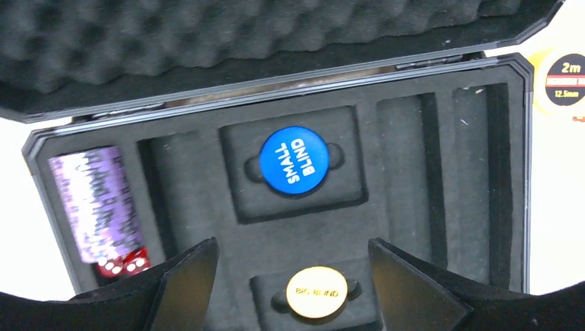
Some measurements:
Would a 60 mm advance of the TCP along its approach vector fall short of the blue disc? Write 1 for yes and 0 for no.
1
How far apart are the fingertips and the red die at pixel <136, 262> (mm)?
125
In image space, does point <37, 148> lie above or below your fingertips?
above
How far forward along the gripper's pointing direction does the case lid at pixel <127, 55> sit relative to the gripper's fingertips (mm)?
94
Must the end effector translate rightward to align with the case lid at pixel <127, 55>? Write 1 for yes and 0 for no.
0
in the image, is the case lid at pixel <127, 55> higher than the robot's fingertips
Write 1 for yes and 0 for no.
1
